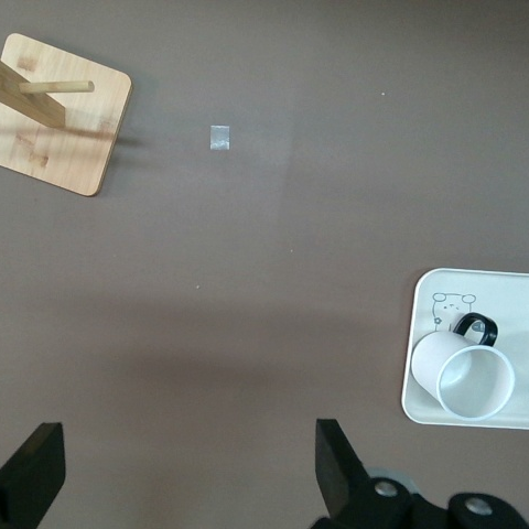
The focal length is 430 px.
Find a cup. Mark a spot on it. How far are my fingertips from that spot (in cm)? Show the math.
Where the fingertips would meet: pixel (192, 431), depth ≈ 16.4 cm
Cup: pixel (464, 374), depth ≈ 57.3 cm
Forward = object depth − fingertip depth = 57.3 − 16.4 = 40.9 cm
Right of the fingertips ≈ 34.2 cm
Down from the fingertips ≈ 7.9 cm
Straight-line distance = √(forward² + right² + down²) = √(40.9² + 34.2² + 7.9²) = 53.9 cm
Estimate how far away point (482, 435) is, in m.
0.603
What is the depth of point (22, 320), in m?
0.569
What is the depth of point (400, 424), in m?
0.598
